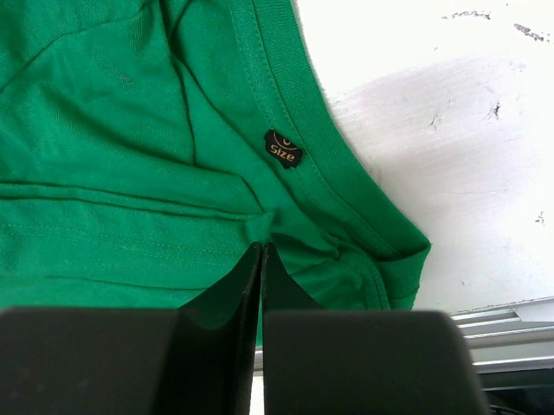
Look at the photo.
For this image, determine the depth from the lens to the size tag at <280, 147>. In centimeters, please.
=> It's about 14 centimeters away.
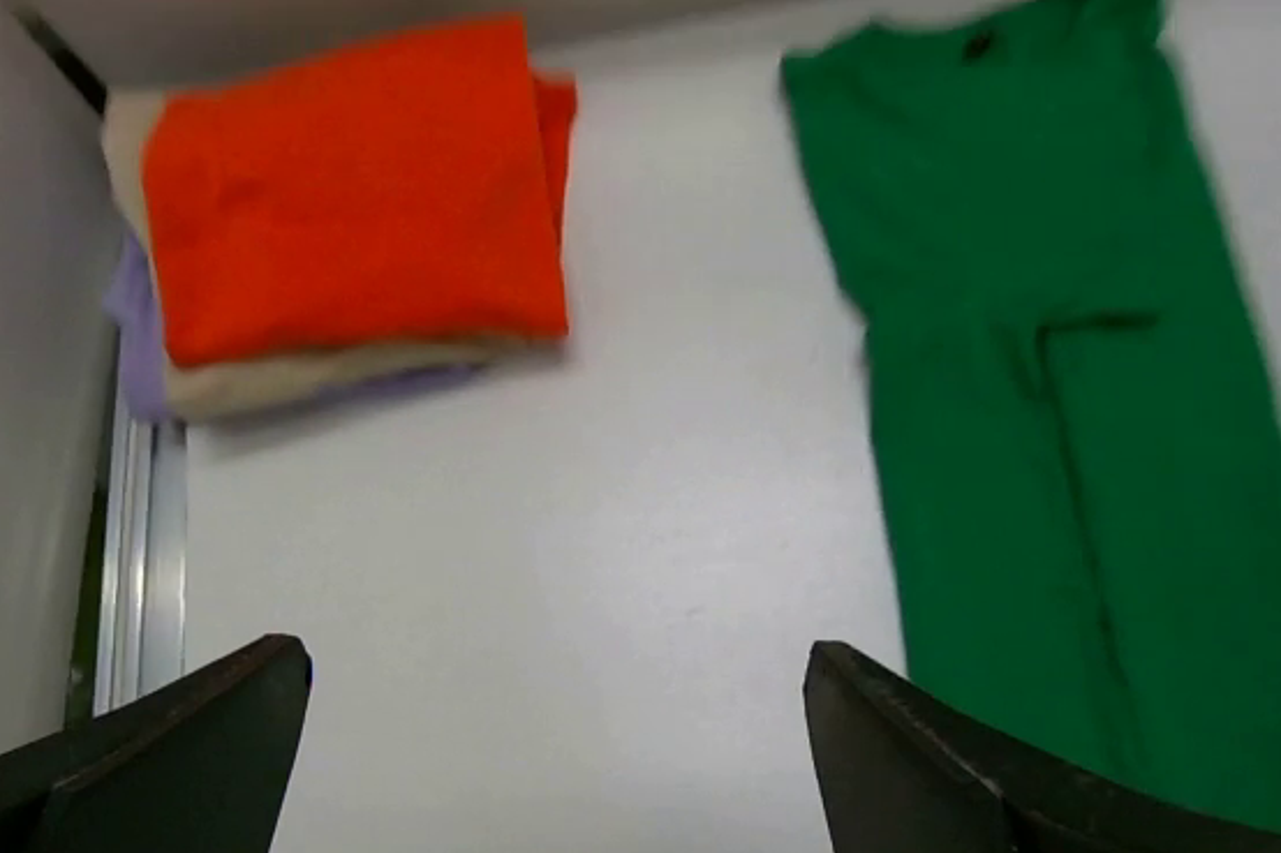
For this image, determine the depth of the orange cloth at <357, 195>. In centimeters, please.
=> It's about 51 centimeters away.
